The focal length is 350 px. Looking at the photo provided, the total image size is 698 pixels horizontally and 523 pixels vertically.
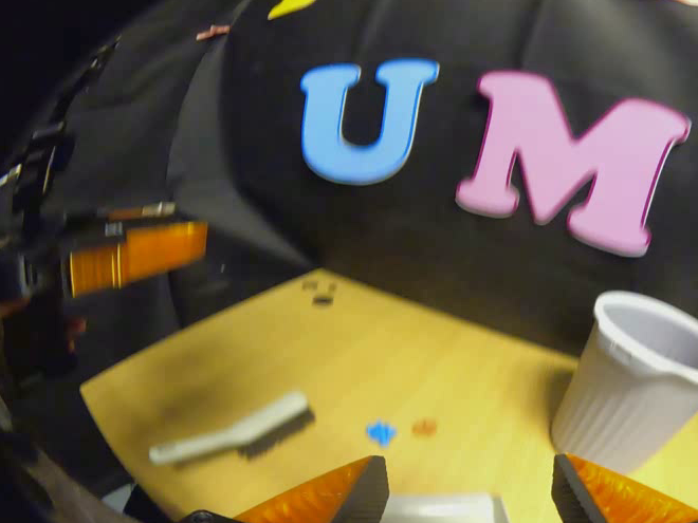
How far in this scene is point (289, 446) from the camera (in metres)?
0.40

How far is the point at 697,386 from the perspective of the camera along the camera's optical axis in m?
0.17

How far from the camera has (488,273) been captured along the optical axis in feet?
2.06

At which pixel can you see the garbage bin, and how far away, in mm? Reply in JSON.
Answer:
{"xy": [639, 380], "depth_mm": 226}

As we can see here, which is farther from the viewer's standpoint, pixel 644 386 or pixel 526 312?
pixel 526 312

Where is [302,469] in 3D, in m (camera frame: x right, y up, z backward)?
(-0.086, -0.292, -0.363)

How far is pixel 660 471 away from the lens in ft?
0.79

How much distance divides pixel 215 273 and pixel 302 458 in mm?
600

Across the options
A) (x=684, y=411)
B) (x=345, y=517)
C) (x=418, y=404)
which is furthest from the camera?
(x=418, y=404)

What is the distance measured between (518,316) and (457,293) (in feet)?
0.47

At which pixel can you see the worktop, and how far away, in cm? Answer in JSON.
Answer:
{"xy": [300, 349], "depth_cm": 62.1}

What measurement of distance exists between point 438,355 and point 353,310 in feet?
0.76

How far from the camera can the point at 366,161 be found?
654 mm

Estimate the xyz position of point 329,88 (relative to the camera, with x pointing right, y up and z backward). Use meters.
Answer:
(-0.076, 0.400, -0.616)

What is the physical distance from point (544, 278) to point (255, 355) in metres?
0.57

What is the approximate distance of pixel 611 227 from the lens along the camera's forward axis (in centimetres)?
44.0

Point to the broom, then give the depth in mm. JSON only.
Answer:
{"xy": [232, 433], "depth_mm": 347}

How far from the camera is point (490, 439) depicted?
39.9cm

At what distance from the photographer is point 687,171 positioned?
12.52 inches

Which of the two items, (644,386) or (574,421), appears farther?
(574,421)
